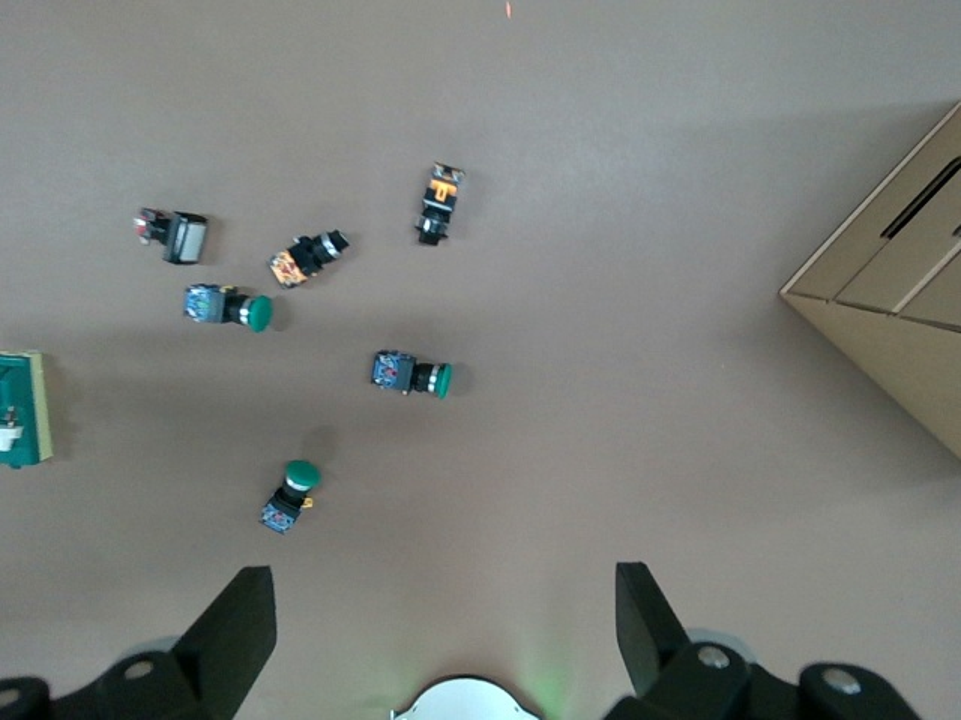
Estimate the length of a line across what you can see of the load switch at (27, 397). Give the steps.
True size ≈ 12.2 cm
Endpoints: (27, 353), (27, 465)
Size in pixels = 465 - 353 = 112 px
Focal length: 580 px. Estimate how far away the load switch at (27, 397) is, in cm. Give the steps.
Depth = focal length * true size / size in pixels = 580 * 12.2 / 112 = 63.2 cm
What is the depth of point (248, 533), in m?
0.667
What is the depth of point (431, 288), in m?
0.600
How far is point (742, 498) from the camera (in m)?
0.651
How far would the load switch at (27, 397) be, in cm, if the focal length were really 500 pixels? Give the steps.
Depth = focal length * true size / size in pixels = 500 * 12.2 / 112 = 54.5 cm
